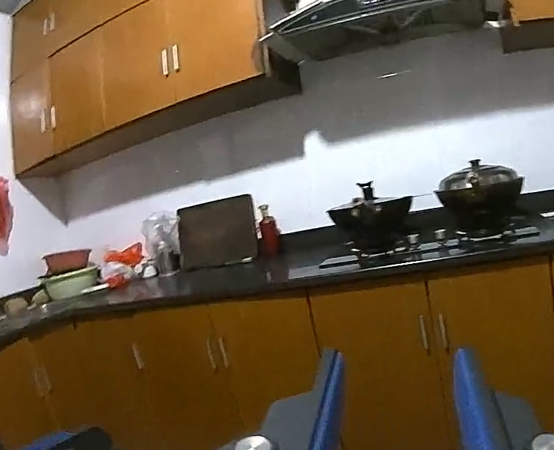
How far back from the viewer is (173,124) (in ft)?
6.98

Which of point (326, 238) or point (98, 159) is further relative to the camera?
point (98, 159)

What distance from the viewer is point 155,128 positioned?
211.8 centimetres

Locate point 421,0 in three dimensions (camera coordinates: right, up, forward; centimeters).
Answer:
(44.2, 76.7, 136.6)

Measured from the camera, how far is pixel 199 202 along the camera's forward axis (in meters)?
2.23

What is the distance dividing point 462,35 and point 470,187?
0.77 m

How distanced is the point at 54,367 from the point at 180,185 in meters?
1.06

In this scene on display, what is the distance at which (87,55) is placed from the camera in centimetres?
199.5

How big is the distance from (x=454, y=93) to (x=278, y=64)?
726 mm

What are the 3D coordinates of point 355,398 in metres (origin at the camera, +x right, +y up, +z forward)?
(0.240, -0.571, 1.424)

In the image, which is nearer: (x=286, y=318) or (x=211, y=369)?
(x=286, y=318)

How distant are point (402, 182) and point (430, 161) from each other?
0.479ft

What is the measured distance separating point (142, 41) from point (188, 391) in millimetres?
1447

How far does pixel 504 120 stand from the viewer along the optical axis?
165.7 centimetres

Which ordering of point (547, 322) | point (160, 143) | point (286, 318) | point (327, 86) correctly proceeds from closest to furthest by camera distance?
point (547, 322)
point (286, 318)
point (327, 86)
point (160, 143)

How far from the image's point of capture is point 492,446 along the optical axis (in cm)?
6.8

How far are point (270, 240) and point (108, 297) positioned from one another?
0.78 metres

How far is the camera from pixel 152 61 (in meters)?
1.84

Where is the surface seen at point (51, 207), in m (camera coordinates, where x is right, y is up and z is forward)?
(-1.388, 0.118, 2.552)

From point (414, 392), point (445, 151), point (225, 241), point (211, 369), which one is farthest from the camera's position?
point (225, 241)

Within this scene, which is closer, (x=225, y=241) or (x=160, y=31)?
(x=160, y=31)

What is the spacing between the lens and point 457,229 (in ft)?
5.02

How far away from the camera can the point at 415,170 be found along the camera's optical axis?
181.7cm
